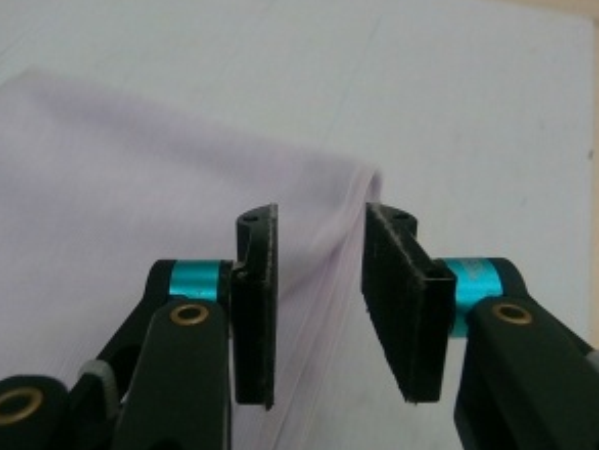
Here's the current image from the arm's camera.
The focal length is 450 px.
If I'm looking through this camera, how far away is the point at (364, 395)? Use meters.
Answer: About 0.152 m
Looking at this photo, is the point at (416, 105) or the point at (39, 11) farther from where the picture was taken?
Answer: The point at (39, 11)
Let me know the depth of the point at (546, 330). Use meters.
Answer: About 0.065 m
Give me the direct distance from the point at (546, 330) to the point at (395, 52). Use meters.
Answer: About 0.230 m
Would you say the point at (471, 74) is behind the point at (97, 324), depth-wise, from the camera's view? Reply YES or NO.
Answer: YES
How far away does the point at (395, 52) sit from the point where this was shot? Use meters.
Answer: About 0.263 m
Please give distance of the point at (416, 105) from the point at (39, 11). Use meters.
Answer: About 0.251 m
